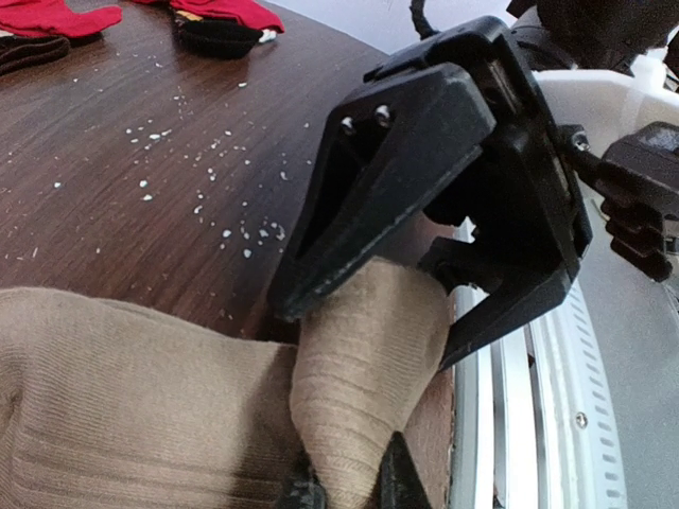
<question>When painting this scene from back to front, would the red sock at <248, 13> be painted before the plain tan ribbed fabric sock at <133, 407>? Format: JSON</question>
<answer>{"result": "yes"}</answer>
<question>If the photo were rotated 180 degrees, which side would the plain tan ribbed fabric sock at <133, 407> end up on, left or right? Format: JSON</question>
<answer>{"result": "right"}</answer>
